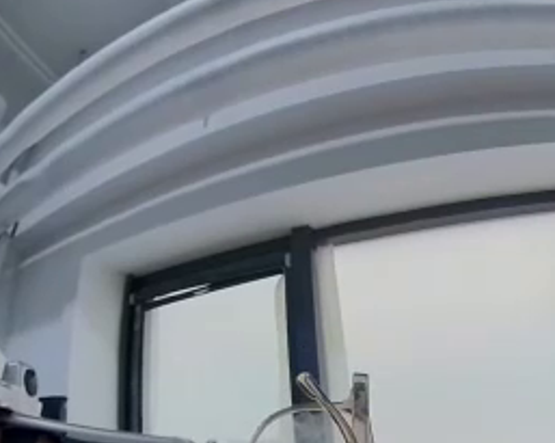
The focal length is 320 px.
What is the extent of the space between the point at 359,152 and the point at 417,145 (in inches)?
7.49

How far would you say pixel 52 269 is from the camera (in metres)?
1.545

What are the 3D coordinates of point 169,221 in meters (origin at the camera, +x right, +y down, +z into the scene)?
(-0.413, -0.010, 1.293)

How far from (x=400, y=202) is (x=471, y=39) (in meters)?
0.589

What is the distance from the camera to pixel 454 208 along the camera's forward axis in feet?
3.775

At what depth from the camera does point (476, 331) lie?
939mm

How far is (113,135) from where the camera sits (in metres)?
1.165

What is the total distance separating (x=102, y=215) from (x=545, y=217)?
1.908m

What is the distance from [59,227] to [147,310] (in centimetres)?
67.5

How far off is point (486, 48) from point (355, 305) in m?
0.967

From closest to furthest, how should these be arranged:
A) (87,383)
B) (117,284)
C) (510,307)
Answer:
(510,307) < (87,383) < (117,284)

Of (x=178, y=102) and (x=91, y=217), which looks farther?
(x=91, y=217)

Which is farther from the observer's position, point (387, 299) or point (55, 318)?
point (55, 318)

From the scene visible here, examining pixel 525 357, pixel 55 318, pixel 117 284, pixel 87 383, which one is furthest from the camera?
pixel 117 284

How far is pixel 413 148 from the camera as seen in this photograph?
101.9 centimetres

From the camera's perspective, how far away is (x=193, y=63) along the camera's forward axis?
99.9 cm

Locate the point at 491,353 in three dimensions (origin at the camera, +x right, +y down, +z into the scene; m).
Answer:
(0.719, 0.414, 0.879)

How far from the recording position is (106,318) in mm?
1424

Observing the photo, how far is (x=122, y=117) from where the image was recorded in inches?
44.46

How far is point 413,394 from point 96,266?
4.788ft

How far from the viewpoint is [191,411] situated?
3.962 feet

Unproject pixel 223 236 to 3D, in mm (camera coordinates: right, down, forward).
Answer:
(-222, 58, 1383)

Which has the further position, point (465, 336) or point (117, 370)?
point (117, 370)
